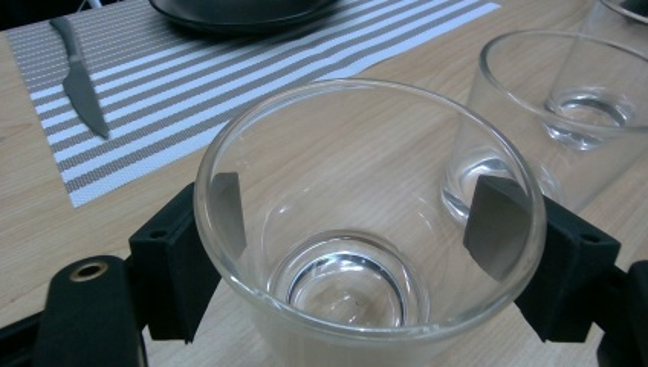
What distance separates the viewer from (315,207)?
0.142 m

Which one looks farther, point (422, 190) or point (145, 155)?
point (145, 155)

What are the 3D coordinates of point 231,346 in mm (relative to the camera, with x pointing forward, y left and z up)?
(146, 41, -72)

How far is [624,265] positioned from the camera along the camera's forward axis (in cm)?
16.7

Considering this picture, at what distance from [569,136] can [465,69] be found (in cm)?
19.2

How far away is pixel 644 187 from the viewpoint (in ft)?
0.650

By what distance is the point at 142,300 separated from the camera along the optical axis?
0.068 m

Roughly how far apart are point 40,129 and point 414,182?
0.906 ft

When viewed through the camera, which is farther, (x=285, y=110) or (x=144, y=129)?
(x=144, y=129)

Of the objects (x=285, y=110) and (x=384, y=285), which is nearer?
(x=285, y=110)

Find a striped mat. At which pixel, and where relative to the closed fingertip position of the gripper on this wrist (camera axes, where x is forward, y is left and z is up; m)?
(228, 75), offset (0.172, 0.092, 0.101)

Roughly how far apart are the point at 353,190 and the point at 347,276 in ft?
0.137

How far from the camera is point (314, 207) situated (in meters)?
0.142

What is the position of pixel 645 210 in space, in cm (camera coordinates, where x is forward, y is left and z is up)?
(18.8, -18.3, -1.5)

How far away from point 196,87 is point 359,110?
0.680 ft

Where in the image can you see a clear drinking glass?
[366, 222]

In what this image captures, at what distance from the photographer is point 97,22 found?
36.0cm

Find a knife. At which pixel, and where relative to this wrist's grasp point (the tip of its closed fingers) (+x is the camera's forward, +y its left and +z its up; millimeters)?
(81, 83), offset (164, 214, 92)

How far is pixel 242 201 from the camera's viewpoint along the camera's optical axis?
4.01 inches

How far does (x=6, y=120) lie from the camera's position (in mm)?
253
